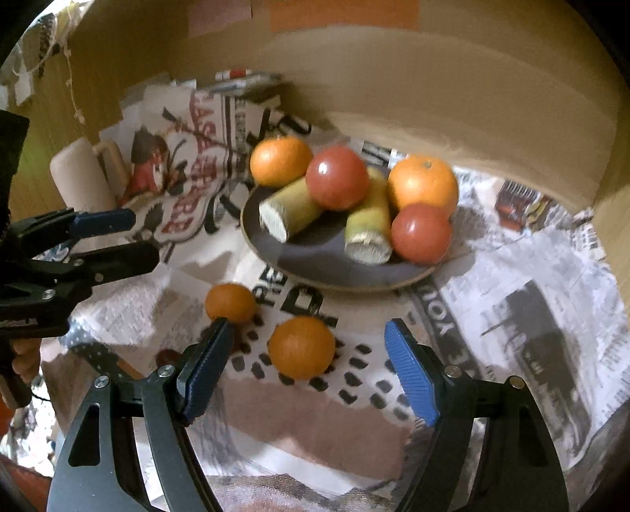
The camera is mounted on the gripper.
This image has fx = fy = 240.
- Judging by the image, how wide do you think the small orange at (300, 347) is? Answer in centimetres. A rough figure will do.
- 4 cm.
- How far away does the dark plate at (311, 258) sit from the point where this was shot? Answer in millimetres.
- 183 mm.
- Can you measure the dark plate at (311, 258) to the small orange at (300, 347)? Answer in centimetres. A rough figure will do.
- 8 cm.
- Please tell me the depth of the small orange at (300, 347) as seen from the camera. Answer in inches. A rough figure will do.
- 5 in.
